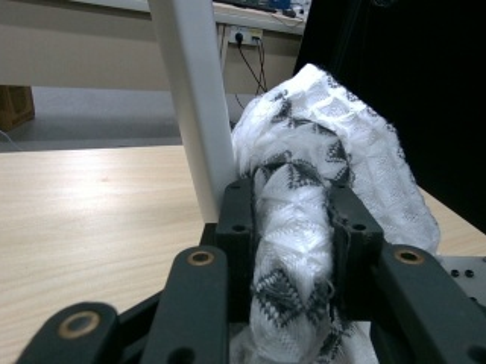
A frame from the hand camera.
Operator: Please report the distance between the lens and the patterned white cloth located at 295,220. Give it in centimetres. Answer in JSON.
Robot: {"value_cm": 8.3}
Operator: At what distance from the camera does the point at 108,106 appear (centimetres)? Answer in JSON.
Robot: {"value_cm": 215.5}
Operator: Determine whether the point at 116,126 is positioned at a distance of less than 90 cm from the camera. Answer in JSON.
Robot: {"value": false}
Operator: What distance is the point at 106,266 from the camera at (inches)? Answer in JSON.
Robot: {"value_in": 12.7}
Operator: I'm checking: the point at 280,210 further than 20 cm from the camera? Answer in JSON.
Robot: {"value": false}
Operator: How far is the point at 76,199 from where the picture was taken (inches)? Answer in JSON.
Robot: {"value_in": 15.6}
